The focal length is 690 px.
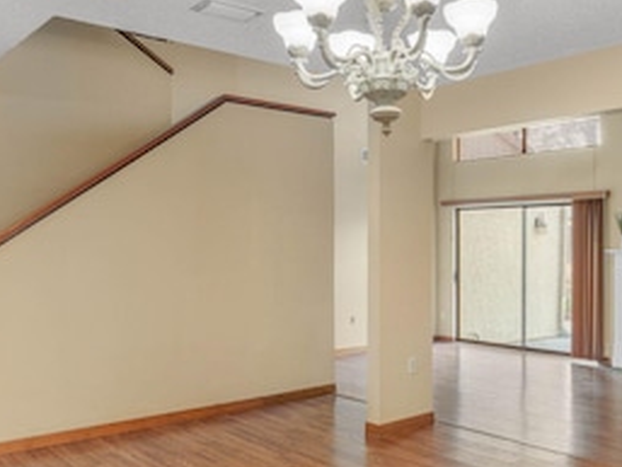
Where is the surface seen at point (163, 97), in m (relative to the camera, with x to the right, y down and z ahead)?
(-1.44, -1.36, 7.26)

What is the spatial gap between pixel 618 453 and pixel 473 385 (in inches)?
93.2

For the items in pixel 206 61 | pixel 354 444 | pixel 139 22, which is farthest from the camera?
pixel 206 61

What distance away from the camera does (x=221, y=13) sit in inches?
151

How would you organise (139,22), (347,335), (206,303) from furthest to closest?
(347,335) → (206,303) → (139,22)

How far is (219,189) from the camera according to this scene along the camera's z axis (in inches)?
234

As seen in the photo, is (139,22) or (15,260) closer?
(139,22)

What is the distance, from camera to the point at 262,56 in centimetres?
468

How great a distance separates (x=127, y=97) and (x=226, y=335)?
8.62 feet

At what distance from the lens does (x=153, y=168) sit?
563 cm

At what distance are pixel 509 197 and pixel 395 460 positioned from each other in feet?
17.4

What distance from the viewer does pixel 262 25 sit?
402cm

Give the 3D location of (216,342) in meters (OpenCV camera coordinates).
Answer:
(-0.74, 0.91, 5.90)

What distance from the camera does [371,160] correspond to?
530cm

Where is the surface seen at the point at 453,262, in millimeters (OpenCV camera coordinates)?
(2141, 431, 10021)

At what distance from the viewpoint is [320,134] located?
21.4ft

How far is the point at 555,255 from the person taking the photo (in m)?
9.21

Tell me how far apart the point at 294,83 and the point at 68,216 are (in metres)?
3.95

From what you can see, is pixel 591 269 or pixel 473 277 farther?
pixel 473 277

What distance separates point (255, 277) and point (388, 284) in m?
1.39

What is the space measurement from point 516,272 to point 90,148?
19.0 feet

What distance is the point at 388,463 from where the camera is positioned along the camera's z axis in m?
4.45

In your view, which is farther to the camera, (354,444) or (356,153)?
(356,153)
